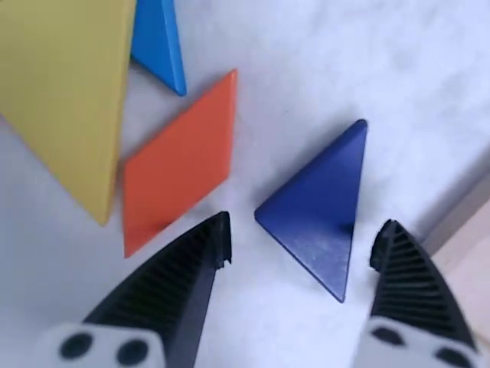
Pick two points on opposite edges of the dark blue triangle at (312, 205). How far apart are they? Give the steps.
Actual size ≈ 3.2 cm
Edges: (267, 199), (355, 211)
Size in pixels = √((355 − 267)² + (211 − 199)²) = 89 px
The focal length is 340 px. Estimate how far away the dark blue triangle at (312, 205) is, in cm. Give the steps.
Distance = focal length × actual size / size in pixels = 340 × 3.2 / 89 = 12.2 cm
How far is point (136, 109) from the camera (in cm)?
12.1
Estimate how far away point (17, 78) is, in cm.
11.2
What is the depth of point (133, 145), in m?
0.124
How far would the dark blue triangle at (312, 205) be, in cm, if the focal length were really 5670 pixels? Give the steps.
Distance = focal length × actual size / size in pixels = 5670 × 3.2 / 89 = 203.9 cm
